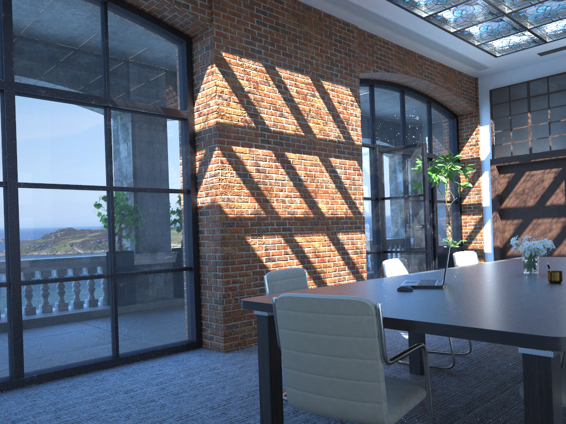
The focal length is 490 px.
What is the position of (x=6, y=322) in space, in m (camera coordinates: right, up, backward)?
(-2.29, -0.75, -4.07)

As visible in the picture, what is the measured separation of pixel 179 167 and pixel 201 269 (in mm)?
1116

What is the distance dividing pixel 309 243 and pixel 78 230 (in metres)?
2.62

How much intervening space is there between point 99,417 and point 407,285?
225 cm

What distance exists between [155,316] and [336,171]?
2881mm

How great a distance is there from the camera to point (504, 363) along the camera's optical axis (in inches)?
168

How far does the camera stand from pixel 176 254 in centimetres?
520

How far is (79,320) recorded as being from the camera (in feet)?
14.7

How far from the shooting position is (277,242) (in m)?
5.55

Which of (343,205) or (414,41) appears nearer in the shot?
(343,205)

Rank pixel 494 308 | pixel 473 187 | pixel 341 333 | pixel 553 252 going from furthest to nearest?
pixel 473 187
pixel 553 252
pixel 494 308
pixel 341 333

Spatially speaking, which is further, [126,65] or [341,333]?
[126,65]

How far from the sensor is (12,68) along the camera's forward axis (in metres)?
4.10

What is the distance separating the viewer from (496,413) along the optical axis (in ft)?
10.3

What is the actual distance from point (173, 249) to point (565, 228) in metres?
6.65

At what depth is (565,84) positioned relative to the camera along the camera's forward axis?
809 cm

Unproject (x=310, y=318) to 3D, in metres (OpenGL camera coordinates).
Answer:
(0.12, -0.39, -2.17)

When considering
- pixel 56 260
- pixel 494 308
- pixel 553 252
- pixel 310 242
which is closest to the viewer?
pixel 494 308

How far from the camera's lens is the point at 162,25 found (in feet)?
16.6

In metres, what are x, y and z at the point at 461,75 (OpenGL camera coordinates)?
(3.20, 2.80, -8.80)

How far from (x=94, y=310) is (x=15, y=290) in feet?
2.42

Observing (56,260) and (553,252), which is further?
(553,252)

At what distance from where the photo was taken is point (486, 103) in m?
9.11
